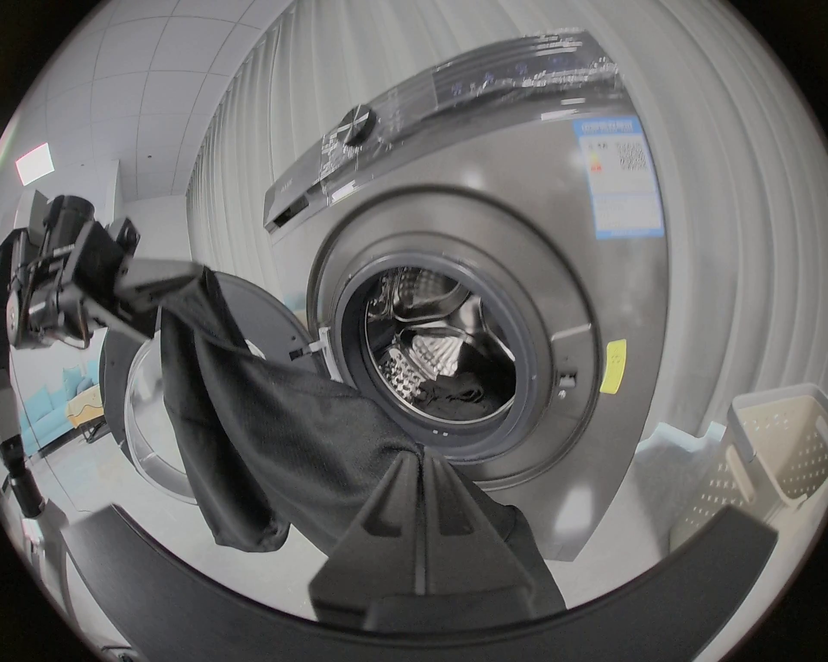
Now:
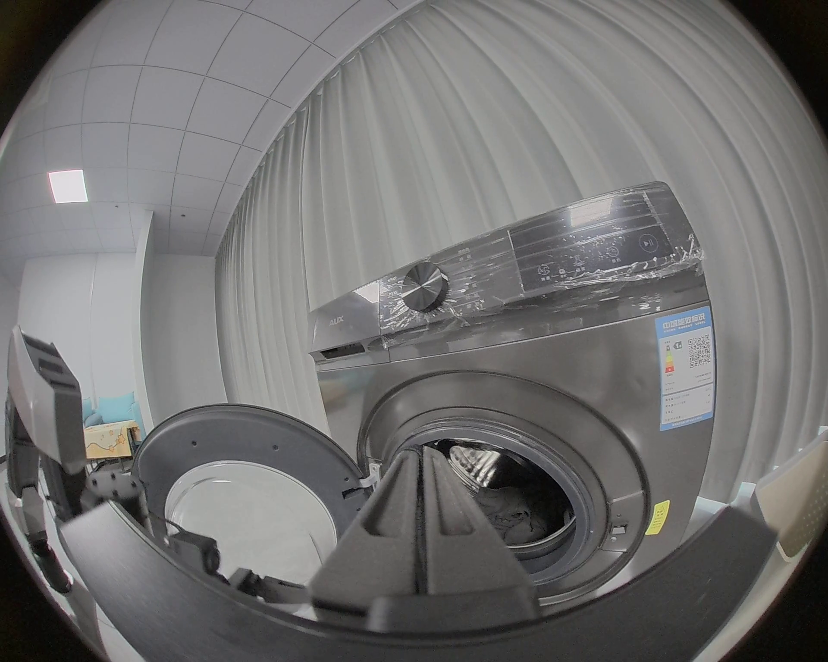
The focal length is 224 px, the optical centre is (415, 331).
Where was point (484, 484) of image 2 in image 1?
[440, 372]
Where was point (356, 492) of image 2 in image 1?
[305, 356]
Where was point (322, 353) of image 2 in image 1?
[275, 222]
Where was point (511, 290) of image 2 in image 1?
[427, 107]
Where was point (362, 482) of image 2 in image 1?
[311, 346]
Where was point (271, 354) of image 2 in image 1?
[247, 277]
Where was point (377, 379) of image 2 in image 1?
[319, 228]
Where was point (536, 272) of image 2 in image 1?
[450, 90]
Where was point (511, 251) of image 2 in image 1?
[431, 81]
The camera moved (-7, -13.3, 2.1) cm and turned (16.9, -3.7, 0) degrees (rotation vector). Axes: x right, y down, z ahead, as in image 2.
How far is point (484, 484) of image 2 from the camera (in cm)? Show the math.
Match in image 1: (440, 372)
Lens distortion: too large to triangulate
Estimated depth ≈ 52.5 cm
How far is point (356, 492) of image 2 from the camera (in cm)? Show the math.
Match in image 1: (305, 356)
Lens distortion: too large to triangulate
Estimated depth ≈ 33.5 cm
